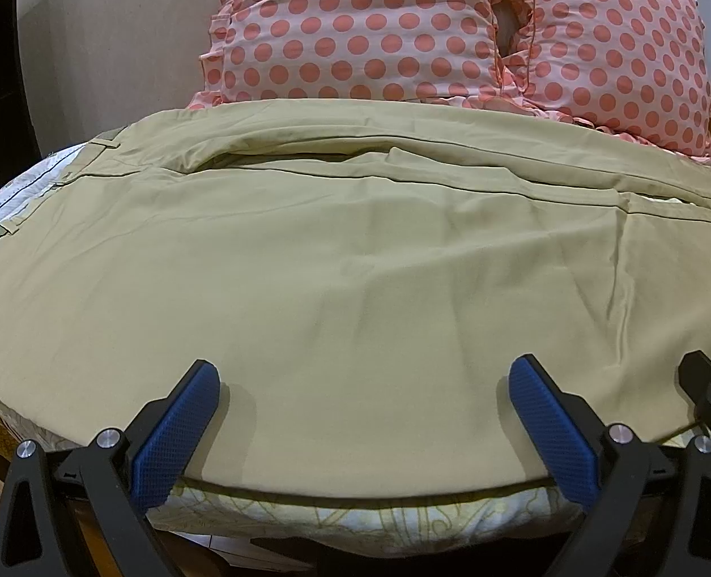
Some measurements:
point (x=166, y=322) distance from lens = 5.0 inches
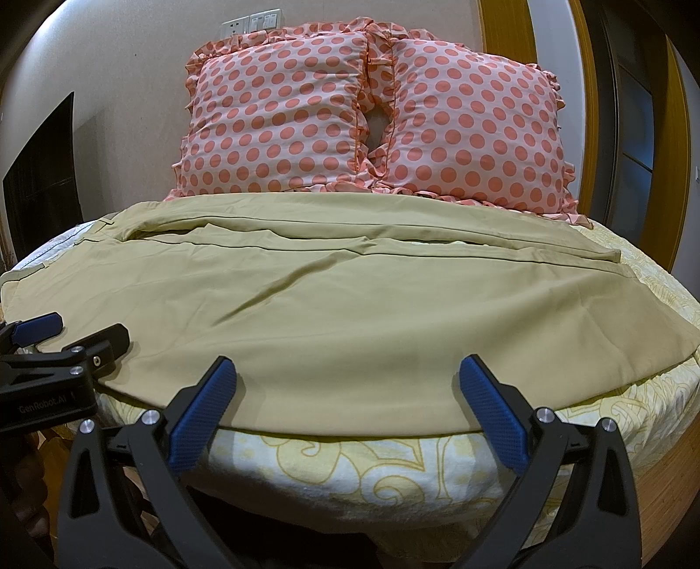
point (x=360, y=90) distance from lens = 17.0 inches
